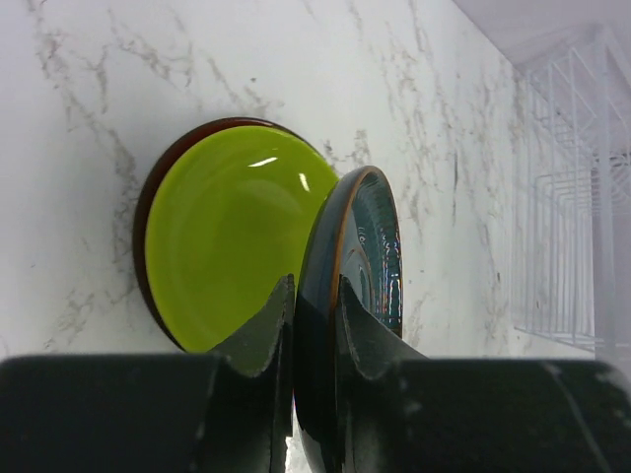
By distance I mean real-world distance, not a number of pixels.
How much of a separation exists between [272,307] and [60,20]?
7.76 inches

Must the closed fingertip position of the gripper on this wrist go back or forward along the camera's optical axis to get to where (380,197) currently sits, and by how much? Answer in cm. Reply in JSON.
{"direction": "forward", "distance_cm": 5.1}

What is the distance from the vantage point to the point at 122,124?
8.31 inches

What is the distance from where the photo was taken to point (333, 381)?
10.0 centimetres

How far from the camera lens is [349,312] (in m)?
0.104

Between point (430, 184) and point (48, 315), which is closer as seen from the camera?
point (48, 315)

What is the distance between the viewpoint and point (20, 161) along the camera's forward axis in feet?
0.593

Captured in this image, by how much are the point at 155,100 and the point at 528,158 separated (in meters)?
0.535

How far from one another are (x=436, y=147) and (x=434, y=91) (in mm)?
63

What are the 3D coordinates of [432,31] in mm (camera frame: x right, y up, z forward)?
(123, 230, 425)

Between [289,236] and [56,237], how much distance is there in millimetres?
132

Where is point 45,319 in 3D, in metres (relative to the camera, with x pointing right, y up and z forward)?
(-0.132, -0.039, 0.183)

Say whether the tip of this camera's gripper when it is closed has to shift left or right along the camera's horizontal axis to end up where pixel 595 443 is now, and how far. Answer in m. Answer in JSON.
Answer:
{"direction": "right", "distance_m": 0.023}

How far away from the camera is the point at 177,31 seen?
0.235 metres

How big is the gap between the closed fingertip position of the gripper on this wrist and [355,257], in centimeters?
5.3

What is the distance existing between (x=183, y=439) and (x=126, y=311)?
19.8 cm

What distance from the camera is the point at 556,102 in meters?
0.648

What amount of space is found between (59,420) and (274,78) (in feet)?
0.925

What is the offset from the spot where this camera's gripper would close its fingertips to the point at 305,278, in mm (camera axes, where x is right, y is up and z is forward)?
(-3, 6, -31)

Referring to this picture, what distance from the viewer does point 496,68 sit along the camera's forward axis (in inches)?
20.70

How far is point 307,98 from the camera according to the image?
0.299 meters

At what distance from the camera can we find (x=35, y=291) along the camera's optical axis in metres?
0.181

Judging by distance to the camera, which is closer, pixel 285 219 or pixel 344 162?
pixel 285 219

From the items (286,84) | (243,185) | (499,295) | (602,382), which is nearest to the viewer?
(602,382)

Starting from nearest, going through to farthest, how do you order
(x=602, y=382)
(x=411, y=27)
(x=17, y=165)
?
1. (x=602, y=382)
2. (x=17, y=165)
3. (x=411, y=27)

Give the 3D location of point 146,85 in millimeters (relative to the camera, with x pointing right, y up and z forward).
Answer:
(-101, 88, 221)

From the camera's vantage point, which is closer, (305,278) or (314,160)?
(305,278)
